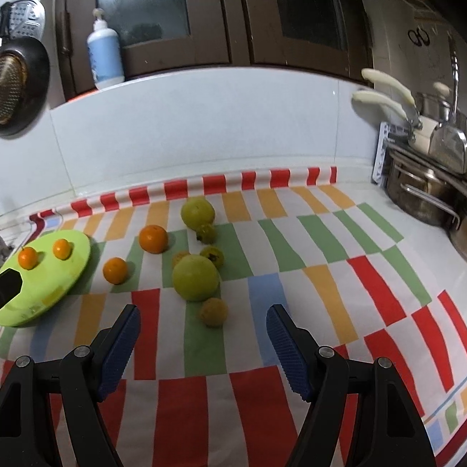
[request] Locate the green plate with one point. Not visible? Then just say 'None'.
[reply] (57, 284)
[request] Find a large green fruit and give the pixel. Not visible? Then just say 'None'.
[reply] (196, 277)
